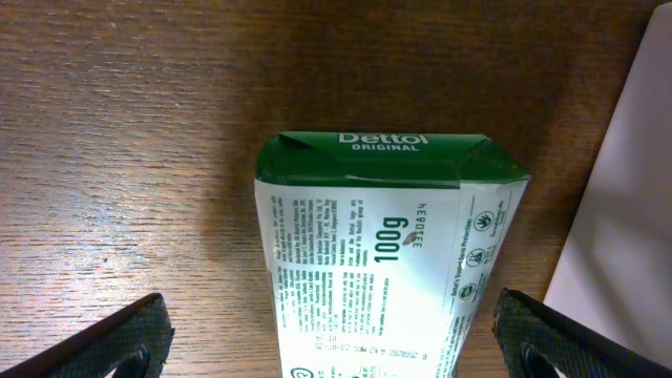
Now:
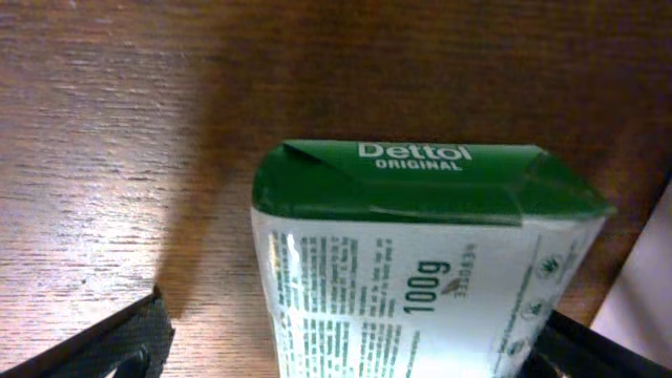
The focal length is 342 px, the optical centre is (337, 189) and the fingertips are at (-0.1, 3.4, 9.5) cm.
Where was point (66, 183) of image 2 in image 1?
[96, 171]
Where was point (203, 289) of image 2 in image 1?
[209, 265]
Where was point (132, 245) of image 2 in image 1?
[150, 225]
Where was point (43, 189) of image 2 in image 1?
[77, 177]
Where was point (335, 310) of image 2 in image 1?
[321, 262]
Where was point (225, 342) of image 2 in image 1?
[228, 317]
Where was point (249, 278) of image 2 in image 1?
[249, 255]
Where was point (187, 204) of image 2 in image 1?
[198, 188]
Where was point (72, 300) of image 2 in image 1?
[94, 278]
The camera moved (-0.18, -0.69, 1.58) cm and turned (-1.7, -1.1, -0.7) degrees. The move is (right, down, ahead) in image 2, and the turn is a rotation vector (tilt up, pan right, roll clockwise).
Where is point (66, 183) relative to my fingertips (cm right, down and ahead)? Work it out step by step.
Same point in image 1: (96, 171)
Lens distortion: small
Corrected for the turn = (96, 171) rotated by (1.7, 1.1, 0.7) degrees = (105, 158)
Disparity in x = 105 − 66 = 39 px
Pixels from centre = 105 − 337 = -232 px
Depth = (focal length × move right − pixels from centre × move ahead) / disparity = (342 × (-0.18) − (-232) × 1.58) / 39 = (-61.56 − (-366.56)) / 39 = 305 / 39 = 7.8 cm
Right of the camera = (x − centre x) × depth / focal length = (66 − 337) × 7.8 / 342 = -6.2 cm
Down from the camera = (y − centre y) × depth / focal length = (183 − 189) × 7.8 / 342 = -0.1 cm
From the fingertips = (right, down, depth) − fingertips = (-6.2, -0.1, 7.8) − (-0.1, 3.4, 9.5) = (-6.1, -3.5, -1.7) cm
Between the fingers? no
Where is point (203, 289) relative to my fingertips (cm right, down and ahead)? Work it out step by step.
Same point in image 1: (209, 265)
Lens distortion: small
Corrected for the turn = (209, 265) rotated by (1.7, 1.1, 0.7) degrees = (216, 252)
Disparity in y = 252 − 289 = -37 px
Pixels from centre = 252 − 189 = 63 px
Depth = (focal length × move down − pixels from centre × move ahead) / disparity = (342 × (-0.69) − 63 × 1.58) / (-37) = (-235.98 − 99.54) / (-37) = -335.52 / (-37) = 9.1 cm
Right of the camera = (x − centre x) × depth / focal length = (203 − 337) × 9.1 / 342 = -3.6 cm
Down from the camera = (y − centre y) × depth / focal length = (289 − 189) × 9.1 / 342 = 2.7 cm
From the fingertips = (right, down, depth) − fingertips = (-3.6, 2.7, 9.1) − (-0.1, 3.4, 9.5) = (-3.5, -0.7, -0.4) cm
Between the fingers? maybe
